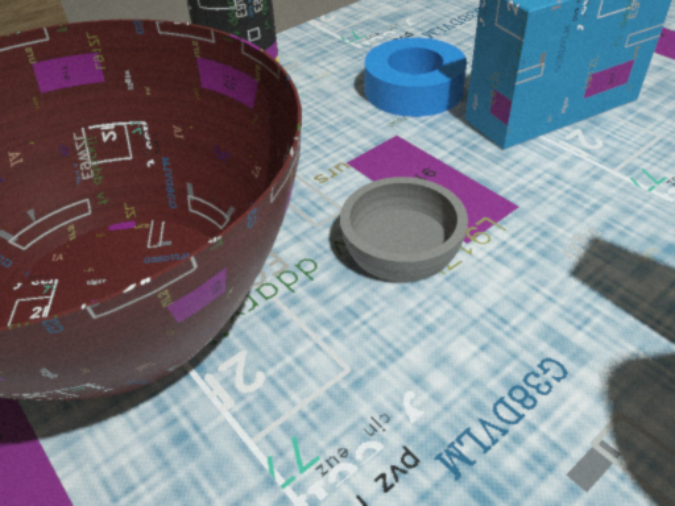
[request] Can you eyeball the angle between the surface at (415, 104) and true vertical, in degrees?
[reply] 0°
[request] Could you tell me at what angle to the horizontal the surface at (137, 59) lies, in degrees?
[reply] 75°
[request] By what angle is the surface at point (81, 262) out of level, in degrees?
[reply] 0°
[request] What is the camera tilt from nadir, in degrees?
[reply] 45°
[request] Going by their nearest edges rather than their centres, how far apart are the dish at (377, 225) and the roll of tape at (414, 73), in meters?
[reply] 0.076 metres
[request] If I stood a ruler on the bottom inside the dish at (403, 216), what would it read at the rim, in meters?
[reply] 0.014 metres
